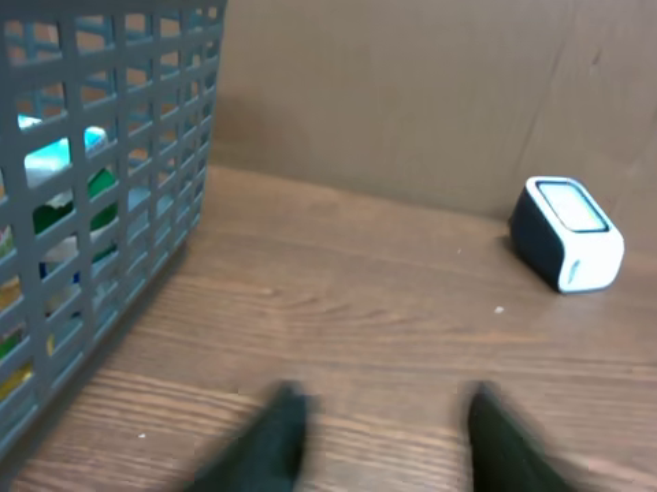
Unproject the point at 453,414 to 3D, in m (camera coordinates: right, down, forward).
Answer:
(0.089, 0.120, 0.307)

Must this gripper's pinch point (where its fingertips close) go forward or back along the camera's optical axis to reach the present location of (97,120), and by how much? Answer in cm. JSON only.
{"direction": "forward", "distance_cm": 11.5}

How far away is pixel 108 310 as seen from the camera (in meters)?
0.283

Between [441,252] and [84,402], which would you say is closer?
[84,402]

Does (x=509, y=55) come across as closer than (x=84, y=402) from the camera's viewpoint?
No

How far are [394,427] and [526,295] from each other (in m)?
0.240

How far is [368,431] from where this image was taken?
0.948 ft

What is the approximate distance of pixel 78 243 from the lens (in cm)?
22.2

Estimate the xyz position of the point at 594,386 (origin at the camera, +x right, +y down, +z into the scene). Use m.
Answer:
(0.221, 0.117, 0.348)

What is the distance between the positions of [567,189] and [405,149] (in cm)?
21.1

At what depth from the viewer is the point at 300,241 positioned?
0.489 metres

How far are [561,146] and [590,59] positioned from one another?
0.356 ft

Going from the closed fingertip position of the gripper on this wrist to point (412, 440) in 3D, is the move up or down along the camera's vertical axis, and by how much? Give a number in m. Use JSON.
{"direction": "down", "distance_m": 0.094}

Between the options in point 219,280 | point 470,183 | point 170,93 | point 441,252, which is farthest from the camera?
point 470,183

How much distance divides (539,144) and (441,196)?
146mm

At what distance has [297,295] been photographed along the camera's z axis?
40.6cm

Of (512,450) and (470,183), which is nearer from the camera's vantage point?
(512,450)

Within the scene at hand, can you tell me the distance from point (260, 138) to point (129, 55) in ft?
1.342

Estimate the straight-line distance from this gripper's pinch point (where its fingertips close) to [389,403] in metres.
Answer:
0.231

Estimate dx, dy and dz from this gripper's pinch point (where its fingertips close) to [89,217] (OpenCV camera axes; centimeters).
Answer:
(-12.2, -4.7, 13.0)

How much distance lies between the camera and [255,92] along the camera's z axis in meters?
0.597

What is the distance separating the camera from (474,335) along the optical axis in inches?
15.24

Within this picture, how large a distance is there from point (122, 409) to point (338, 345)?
6.07 inches

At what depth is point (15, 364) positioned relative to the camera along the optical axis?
20.1 centimetres

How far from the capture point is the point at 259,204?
1.809 feet

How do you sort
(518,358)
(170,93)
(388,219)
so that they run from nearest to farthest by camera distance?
(170,93) → (518,358) → (388,219)

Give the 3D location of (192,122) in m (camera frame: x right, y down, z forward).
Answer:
(-0.100, -0.092, 0.341)
